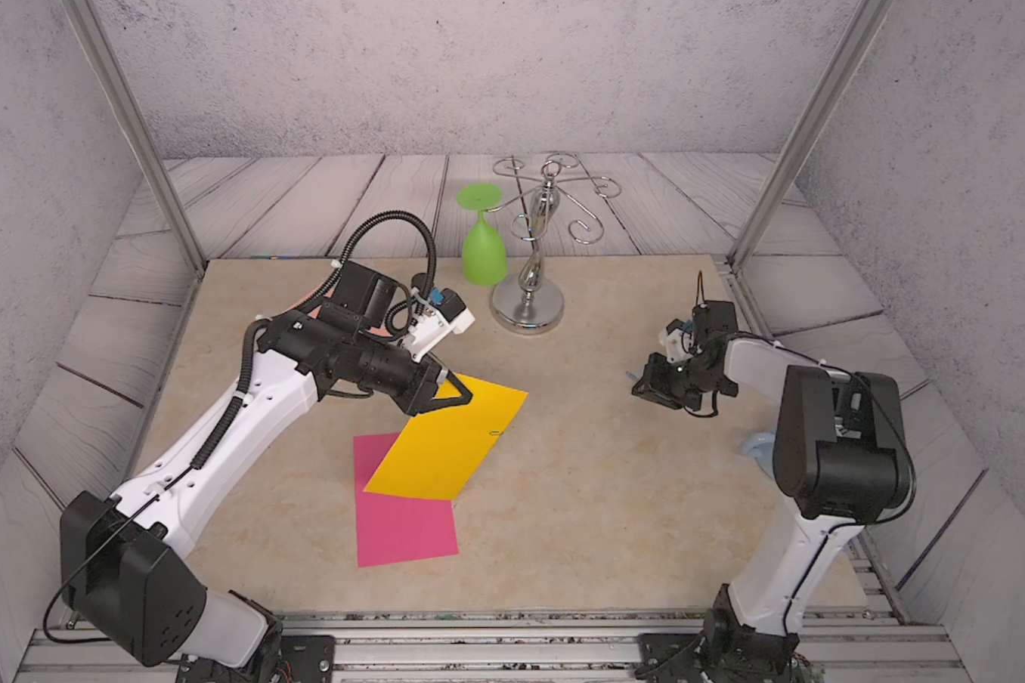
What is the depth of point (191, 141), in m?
1.05
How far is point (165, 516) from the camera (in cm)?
42.2
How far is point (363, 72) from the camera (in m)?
0.96
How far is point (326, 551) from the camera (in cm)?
85.0
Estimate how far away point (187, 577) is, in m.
0.43
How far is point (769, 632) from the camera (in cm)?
63.1
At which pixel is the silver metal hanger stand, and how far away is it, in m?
(559, 177), 0.925 m
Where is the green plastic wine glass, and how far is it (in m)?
(484, 264), 1.016 m
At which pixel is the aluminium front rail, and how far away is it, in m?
(485, 668), 0.758 m
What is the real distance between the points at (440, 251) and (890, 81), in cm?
81.1
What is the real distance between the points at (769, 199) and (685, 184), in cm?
16.1
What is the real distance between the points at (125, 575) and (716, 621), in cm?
63.5
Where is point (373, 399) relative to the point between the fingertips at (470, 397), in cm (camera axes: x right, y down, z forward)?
-11.7, -0.7, -5.1
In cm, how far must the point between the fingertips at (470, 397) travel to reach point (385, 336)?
14.2
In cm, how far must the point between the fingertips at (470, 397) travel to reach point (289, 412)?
26.8
